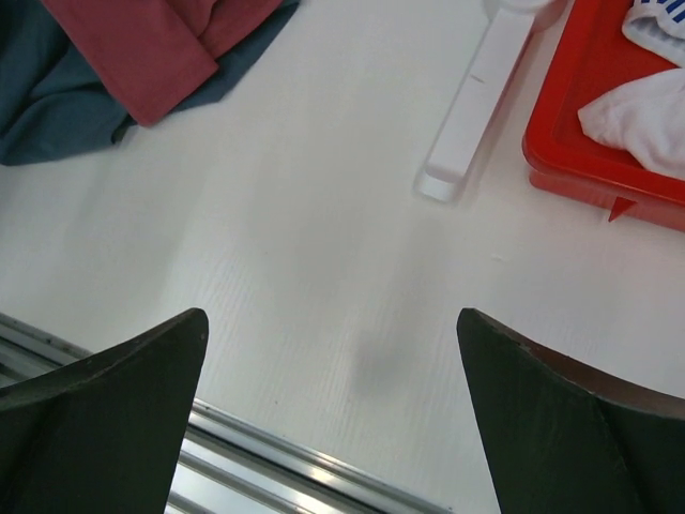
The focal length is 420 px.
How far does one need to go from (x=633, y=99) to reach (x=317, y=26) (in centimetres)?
25.9

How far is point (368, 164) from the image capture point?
337 mm

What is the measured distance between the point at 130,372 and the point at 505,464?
0.10 m

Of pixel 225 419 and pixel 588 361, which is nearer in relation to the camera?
pixel 588 361

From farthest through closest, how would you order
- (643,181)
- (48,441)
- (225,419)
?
(225,419), (643,181), (48,441)

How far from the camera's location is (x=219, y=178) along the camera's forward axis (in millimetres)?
362

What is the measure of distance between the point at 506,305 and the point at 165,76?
1.095 feet

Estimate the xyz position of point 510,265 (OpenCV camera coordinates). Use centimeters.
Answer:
(12.0, 0.3, 29.9)

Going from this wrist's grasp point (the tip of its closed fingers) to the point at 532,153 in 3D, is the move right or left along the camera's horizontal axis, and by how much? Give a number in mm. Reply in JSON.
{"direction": "right", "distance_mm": 111}

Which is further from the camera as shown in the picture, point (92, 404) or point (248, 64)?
point (248, 64)

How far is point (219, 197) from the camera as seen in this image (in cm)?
35.8

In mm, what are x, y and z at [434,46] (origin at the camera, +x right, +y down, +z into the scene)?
(76, -178, 346)

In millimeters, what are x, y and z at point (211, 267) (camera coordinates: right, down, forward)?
(-108, 5, 347)

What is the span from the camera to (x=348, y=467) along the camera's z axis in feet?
0.97

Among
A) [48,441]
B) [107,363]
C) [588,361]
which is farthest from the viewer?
[588,361]

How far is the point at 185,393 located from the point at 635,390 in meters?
0.12

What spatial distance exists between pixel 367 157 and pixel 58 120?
0.963ft

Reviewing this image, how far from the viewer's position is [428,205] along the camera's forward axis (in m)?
0.32

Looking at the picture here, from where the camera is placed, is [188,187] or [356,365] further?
[188,187]

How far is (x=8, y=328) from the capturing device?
37.4cm

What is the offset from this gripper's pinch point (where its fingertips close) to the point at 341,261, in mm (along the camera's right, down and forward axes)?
(3, -19, 176)

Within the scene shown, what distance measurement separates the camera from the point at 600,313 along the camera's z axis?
281 millimetres

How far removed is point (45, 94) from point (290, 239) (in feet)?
0.90

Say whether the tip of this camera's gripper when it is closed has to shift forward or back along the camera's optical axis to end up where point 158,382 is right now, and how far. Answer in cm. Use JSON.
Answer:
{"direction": "back", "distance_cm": 4.1}

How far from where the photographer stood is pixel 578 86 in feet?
1.02

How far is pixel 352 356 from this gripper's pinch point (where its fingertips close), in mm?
168

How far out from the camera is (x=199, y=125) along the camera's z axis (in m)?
0.38
